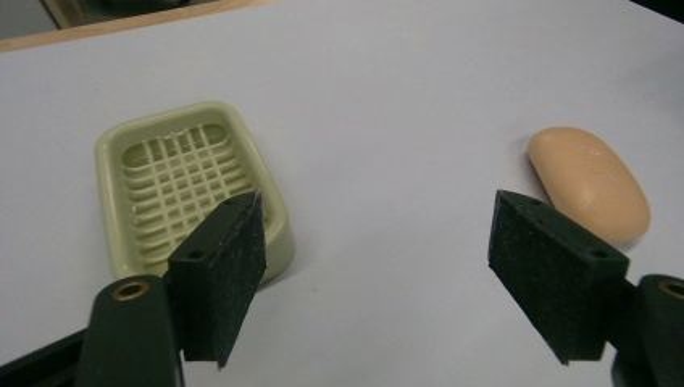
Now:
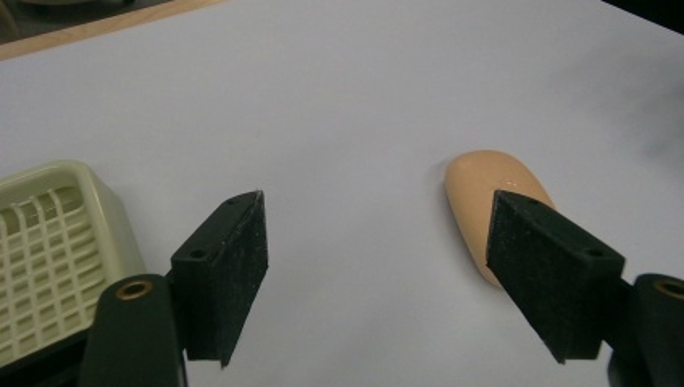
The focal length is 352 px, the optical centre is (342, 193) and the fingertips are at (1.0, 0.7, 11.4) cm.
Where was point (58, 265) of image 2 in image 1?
[212, 182]
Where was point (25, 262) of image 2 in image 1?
[185, 177]
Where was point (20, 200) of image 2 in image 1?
[177, 131]
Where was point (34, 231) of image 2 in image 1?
[188, 156]
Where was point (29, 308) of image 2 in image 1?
[195, 211]
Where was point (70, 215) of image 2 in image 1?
[215, 146]
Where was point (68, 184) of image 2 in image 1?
[215, 122]
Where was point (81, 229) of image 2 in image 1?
[226, 158]
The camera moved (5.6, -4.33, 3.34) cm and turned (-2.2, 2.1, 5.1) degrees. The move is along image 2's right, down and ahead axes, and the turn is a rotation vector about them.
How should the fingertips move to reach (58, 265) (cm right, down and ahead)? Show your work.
Match in image 1: (212, 182)
Lens distortion: small
Corrected for the turn = (212, 182) rotated by (2.2, -2.1, -5.1) degrees = (196, 181)
Shift in x = 196 - 58 = 138 px
Pixels from centre = 196 - 342 = -146 px
Depth = (focal length × move right - pixels from centre × move ahead) / shift = (352 × 5.6 - (-146) × 3.34) / 138 = (1971.2 - (-487.64)) / 138 = 2458.84 / 138 = 17.8 cm
Right of the camera ≈ -14.5 cm
Down from the camera ≈ 3.7 cm
From the fingertips = (right, down, depth) - fingertips = (-14.5, 3.7, 17.8) - (1.0, 0.7, 11.4) = (-15.5, 3.0, 6.4) cm
Would the fingertips close on that exact spot? no
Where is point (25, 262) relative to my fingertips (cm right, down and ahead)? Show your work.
Match in image 1: (185, 177)
Lens distortion: small
Corrected for the turn = (185, 177) rotated by (2.2, -2.1, -5.1) degrees = (168, 178)
Shift in x = 168 - 25 = 143 px
Pixels from centre = 168 - 342 = -174 px
Depth = (focal length × move right - pixels from centre × move ahead) / shift = (352 × 5.6 - (-174) × 3.34) / 143 = (1971.2 - (-581.16)) / 143 = 2552.36 / 143 = 17.8 cm
Right of the camera ≈ -16.2 cm
Down from the camera ≈ 3.5 cm
From the fingertips = (right, down, depth) - fingertips = (-16.2, 3.5, 17.8) - (1.0, 0.7, 11.4) = (-17.2, 2.8, 6.4) cm
Would the fingertips close on that exact spot? no
